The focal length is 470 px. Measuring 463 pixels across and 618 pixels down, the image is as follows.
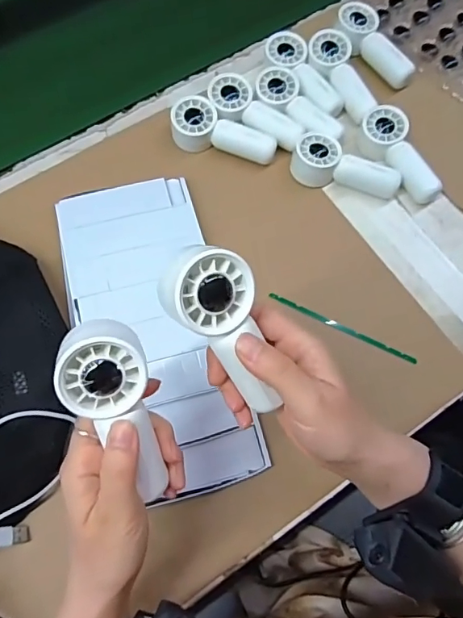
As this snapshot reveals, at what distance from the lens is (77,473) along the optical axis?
0.262m

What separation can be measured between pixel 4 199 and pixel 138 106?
180mm

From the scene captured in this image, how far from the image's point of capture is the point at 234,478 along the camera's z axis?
0.389 metres

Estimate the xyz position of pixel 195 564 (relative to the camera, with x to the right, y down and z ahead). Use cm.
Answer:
(-2.9, 20.5, 37.6)

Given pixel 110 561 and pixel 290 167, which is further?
pixel 290 167

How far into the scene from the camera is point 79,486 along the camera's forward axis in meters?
0.260

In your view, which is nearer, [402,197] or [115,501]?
[115,501]

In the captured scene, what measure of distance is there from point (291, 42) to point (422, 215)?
24.1cm

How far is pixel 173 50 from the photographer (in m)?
0.607

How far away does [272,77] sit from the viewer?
1.656ft

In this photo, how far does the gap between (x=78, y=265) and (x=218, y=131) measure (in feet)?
0.645

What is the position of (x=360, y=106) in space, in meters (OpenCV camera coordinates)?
(0.139, -0.217, 0.503)

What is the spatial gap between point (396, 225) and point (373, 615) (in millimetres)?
363

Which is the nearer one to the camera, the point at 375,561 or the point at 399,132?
the point at 375,561

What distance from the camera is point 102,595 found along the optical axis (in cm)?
25.4

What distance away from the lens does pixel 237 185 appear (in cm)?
51.4

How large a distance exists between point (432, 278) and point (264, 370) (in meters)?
0.280

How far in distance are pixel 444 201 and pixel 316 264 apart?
0.482ft

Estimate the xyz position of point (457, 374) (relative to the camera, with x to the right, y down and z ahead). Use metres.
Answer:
(0.214, 0.062, 0.442)

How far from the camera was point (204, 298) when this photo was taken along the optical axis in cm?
25.4

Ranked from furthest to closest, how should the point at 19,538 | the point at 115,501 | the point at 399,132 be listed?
1. the point at 399,132
2. the point at 19,538
3. the point at 115,501

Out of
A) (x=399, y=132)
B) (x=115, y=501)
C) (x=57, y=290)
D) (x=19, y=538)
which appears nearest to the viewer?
(x=115, y=501)

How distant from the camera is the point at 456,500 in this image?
289mm
